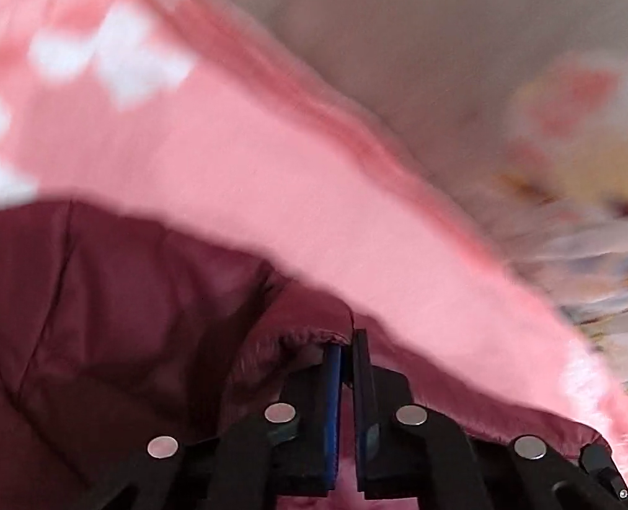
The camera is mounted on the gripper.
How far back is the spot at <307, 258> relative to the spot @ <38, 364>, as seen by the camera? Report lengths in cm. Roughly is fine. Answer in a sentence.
The difference in camera distance, the spot at <307, 258> minus the spot @ <38, 364>, is 11 cm.
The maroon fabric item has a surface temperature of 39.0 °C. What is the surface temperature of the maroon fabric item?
39.0 °C
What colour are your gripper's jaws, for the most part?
Black
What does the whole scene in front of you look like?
Your gripper's two jaws are close together at a fold of dark maroon fabric. Beneath it is a pink cloth with white shapes on it. A blurry greyish surface with some multicoloured patterned material is visible beyond that.
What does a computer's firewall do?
It monitors network traffic and blocks connections that its rules don't allow.
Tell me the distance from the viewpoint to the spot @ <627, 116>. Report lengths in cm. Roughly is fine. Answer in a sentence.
Measured from the camera, the spot @ <627, 116> is 16 cm away.
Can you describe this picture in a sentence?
A black gripper is at the edge of a shiny maroon fabric item that lies on a pink cloth with white patches.
